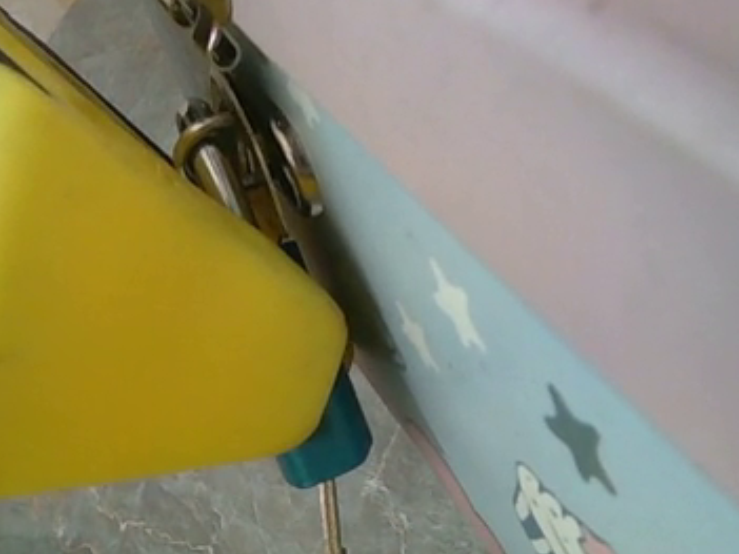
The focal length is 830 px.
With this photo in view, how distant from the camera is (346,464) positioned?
0.279 ft

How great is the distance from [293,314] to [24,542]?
0.282 m

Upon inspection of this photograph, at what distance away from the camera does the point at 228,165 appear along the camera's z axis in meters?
0.083

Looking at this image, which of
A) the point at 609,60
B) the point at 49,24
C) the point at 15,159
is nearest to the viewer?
the point at 609,60

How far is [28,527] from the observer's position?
310mm

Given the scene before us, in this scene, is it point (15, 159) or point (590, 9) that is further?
point (15, 159)

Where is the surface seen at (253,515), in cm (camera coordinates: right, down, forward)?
(-3.3, 6.8, 23.1)

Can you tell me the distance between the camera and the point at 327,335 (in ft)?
0.256

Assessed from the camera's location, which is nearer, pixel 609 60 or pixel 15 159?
pixel 609 60

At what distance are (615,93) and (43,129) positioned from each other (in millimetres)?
43

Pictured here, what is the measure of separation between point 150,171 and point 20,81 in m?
0.011

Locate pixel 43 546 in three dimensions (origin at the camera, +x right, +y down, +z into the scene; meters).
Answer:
(-0.122, 0.100, 0.297)

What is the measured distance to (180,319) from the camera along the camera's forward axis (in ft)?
0.225

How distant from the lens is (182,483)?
25.9 centimetres

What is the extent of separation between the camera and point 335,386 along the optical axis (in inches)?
3.35

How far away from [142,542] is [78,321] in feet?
0.715

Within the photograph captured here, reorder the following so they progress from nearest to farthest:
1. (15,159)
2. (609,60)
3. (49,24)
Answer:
(609,60)
(15,159)
(49,24)

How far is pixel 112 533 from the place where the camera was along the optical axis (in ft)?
0.890

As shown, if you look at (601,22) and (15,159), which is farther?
(15,159)

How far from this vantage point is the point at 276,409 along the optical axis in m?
0.076

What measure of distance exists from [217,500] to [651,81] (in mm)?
231

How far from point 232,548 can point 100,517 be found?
7.5cm

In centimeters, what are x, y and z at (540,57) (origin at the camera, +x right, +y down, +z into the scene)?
(0.7, -0.9, 3.7)
